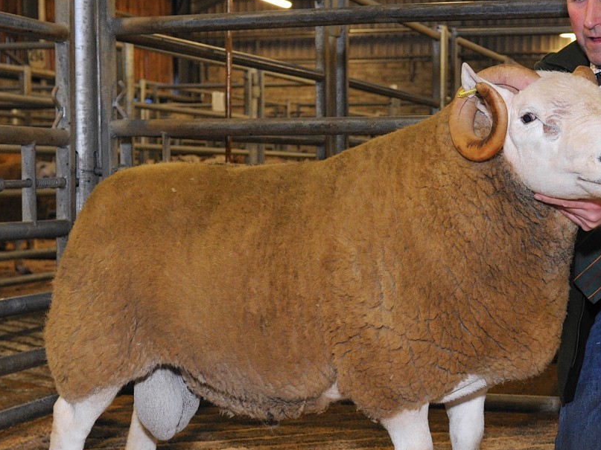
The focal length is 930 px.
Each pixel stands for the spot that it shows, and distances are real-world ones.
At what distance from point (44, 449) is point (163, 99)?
1578 centimetres

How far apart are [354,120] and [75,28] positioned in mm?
1093

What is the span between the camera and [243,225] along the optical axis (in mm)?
2474

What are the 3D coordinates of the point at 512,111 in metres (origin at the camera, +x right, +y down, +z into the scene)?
(0.48, -0.26, 2.07)

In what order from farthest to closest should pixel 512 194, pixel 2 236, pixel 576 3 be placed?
1. pixel 2 236
2. pixel 576 3
3. pixel 512 194

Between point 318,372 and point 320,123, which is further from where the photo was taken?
point 320,123

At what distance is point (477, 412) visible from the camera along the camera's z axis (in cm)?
240

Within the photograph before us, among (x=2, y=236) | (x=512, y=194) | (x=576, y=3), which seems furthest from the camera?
(x=2, y=236)

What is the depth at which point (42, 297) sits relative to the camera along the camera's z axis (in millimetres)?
3363

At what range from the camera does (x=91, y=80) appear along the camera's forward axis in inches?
139

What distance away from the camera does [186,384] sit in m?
2.76

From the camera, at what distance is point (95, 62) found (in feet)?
11.7

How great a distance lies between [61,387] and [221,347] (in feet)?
1.48

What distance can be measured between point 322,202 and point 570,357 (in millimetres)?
858

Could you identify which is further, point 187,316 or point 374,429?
point 374,429

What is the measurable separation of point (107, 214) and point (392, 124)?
1131mm

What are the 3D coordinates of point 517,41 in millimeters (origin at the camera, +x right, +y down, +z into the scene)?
(4562, -3869, 19315)

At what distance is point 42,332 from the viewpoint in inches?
222

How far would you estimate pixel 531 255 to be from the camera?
2188 mm

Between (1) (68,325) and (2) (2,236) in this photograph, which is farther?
(2) (2,236)

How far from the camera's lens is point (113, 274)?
8.32 feet

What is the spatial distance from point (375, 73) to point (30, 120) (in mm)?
11495

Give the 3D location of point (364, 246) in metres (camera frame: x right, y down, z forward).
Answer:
(0.16, 0.05, 2.25)
